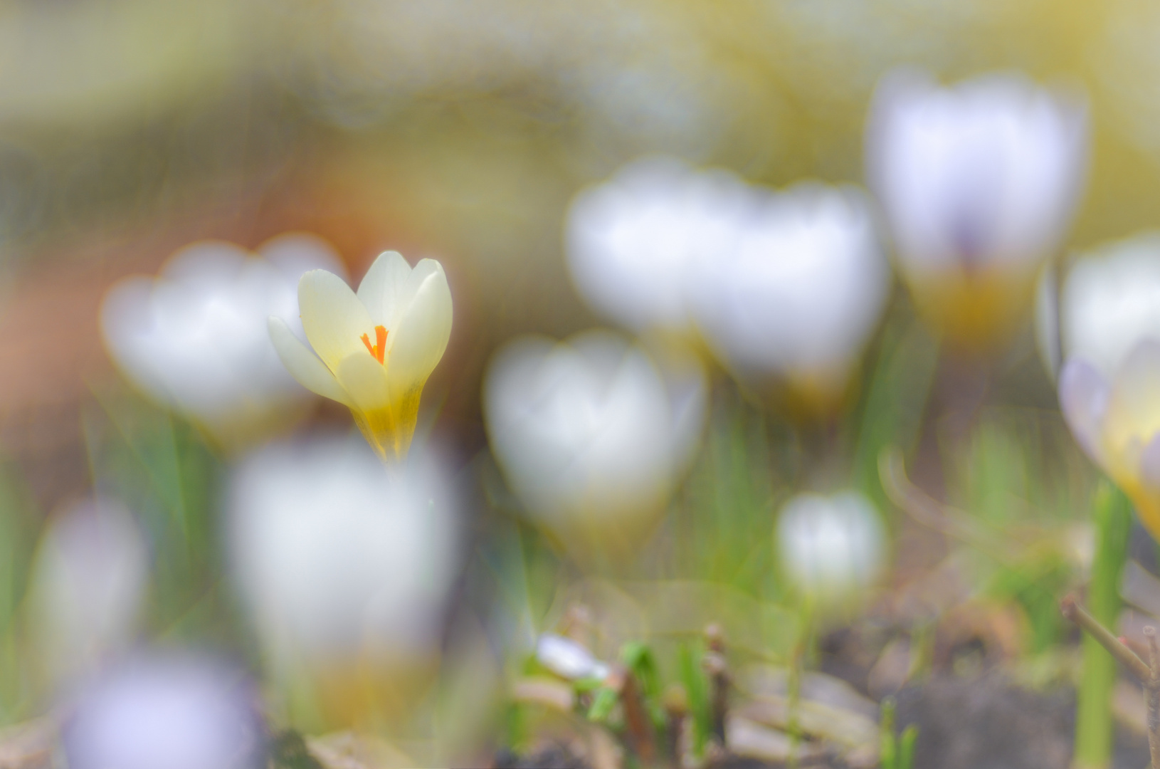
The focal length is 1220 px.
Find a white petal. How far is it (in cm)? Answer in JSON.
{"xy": [421, 328], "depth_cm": 20.3}
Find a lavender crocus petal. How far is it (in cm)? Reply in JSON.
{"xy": [1084, 404], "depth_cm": 22.2}
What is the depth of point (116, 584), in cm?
31.0
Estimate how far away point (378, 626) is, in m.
0.269
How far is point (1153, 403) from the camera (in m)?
0.219
